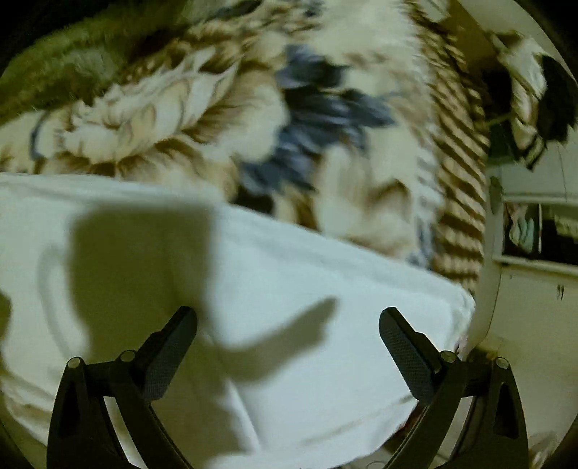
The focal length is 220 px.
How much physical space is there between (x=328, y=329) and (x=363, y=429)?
13.8 cm

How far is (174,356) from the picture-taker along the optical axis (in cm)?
7.0

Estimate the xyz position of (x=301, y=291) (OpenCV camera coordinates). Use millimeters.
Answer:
(6, 21, 98)

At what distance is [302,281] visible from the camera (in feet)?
0.319

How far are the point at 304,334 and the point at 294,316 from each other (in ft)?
0.040

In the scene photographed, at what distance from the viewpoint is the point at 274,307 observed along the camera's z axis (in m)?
0.093

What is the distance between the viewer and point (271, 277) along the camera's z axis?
0.300ft

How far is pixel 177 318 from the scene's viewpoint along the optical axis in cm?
7.5

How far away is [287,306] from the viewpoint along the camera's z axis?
9.6cm

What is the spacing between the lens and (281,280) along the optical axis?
0.093 metres

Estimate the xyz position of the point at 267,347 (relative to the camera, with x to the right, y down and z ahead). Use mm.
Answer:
(-9, 46, 94)

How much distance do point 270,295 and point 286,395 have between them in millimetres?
61

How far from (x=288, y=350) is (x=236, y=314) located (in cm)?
3.3

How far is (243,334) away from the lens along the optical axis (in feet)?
0.291

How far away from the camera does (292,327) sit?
0.098 metres

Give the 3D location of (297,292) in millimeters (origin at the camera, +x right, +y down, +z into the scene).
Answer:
(5, 21, 97)
